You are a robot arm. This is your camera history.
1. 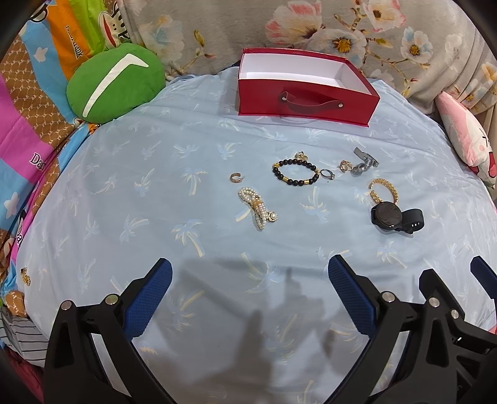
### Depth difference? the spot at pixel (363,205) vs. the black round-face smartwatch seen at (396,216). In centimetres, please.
3.5

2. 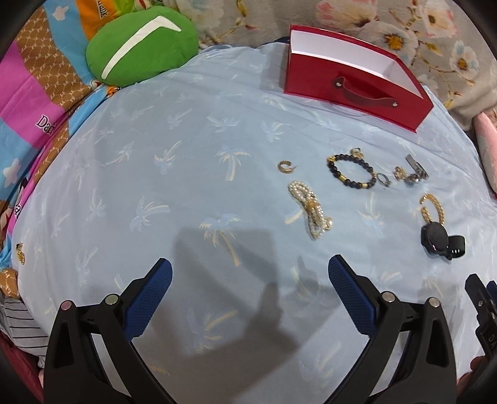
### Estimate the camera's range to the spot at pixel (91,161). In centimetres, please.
23.2

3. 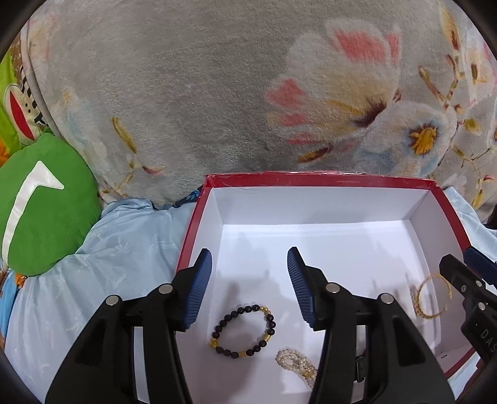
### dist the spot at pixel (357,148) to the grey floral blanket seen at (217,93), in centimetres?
21.1

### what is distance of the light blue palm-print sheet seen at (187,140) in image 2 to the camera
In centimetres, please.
25.0

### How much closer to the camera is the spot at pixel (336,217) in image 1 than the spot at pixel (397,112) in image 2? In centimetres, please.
3.9

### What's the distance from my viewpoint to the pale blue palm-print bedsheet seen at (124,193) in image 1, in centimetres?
26.9

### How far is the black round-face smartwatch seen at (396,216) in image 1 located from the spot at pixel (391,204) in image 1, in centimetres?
2.1

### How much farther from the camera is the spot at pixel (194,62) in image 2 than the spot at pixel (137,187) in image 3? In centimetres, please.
10.5

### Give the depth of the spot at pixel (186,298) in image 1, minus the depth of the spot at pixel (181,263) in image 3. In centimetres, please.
4.1

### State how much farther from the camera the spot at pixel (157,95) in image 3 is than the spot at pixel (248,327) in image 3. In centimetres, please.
2.7

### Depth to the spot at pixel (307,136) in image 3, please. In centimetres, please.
23.6

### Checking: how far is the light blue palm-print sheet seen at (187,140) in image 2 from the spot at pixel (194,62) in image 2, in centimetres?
37.1

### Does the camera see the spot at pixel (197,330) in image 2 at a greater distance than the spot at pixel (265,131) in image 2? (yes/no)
no

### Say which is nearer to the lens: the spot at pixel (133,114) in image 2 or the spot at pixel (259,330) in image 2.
spot at pixel (259,330) in image 2

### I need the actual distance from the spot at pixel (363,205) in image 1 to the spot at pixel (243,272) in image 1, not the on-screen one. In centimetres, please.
19.7

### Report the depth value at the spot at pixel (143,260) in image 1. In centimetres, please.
20.4

